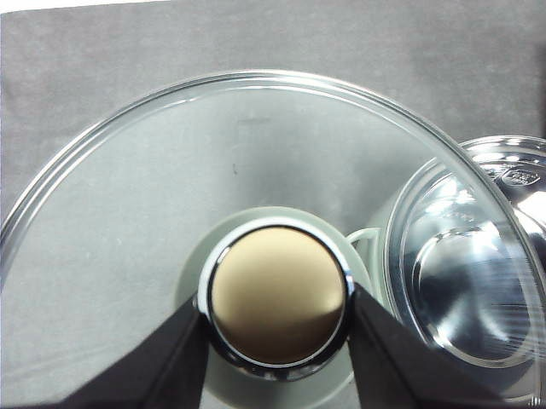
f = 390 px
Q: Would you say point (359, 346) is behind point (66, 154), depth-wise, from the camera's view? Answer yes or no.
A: No.
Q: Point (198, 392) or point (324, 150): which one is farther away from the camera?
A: Point (324, 150).
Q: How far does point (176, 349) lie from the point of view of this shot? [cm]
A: 7.9cm.
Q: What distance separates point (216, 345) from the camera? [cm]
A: 9.7cm.
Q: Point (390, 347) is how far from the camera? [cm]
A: 7.9cm.
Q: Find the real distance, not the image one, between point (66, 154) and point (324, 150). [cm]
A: 36.9cm.
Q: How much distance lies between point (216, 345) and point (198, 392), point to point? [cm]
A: 1.2cm.
